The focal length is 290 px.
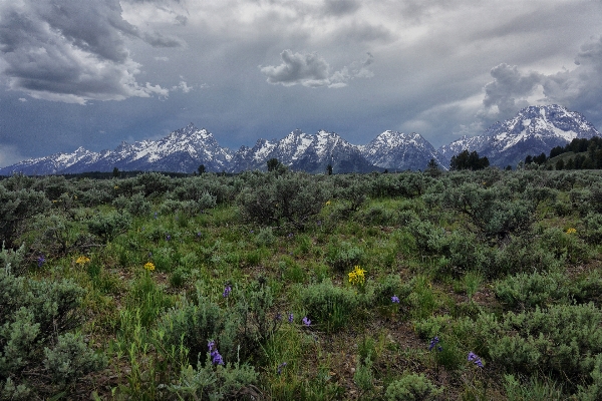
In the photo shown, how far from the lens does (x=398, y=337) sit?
4.13 meters

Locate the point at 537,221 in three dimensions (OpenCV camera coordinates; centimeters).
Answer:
(758, 66, 945)

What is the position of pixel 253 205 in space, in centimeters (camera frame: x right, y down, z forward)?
(-166, 16, 1027)

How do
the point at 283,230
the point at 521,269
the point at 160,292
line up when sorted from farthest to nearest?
1. the point at 283,230
2. the point at 521,269
3. the point at 160,292

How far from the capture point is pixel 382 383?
3.21 metres

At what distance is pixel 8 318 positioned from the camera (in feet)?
8.55

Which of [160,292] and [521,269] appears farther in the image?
[521,269]

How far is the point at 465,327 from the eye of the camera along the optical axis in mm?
4020

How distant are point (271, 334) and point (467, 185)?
7081 millimetres

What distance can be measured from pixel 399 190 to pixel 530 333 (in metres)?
13.5

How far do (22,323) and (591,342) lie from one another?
5673 mm

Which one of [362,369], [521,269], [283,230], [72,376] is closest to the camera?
[72,376]

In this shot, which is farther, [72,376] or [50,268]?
[50,268]

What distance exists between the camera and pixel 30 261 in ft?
18.8

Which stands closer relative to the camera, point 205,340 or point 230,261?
point 205,340

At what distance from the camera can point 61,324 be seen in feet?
10.1

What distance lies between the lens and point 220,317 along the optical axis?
134 inches

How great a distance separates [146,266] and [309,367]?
13.0ft

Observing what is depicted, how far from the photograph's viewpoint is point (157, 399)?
8.89 feet

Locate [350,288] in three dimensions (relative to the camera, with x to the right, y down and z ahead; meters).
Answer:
(0.86, 1.52, 5.09)

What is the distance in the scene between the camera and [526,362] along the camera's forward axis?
3361 millimetres

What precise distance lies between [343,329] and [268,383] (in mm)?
1627

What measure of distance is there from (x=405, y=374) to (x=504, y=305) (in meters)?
2.75
